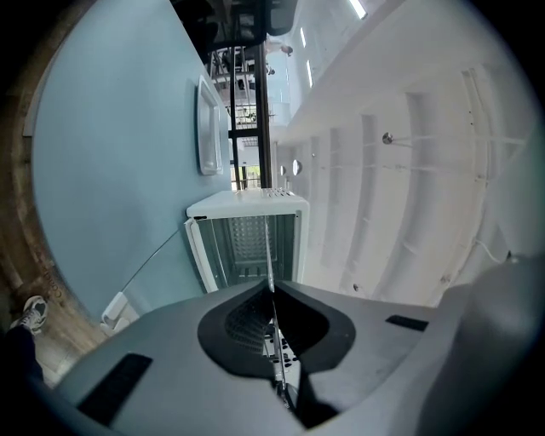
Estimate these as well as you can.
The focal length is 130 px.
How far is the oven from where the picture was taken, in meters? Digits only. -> 0.246
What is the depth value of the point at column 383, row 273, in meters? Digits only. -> 2.459
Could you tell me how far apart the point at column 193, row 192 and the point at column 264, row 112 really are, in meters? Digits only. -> 0.778
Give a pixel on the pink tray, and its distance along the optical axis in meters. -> Pink tray not visible
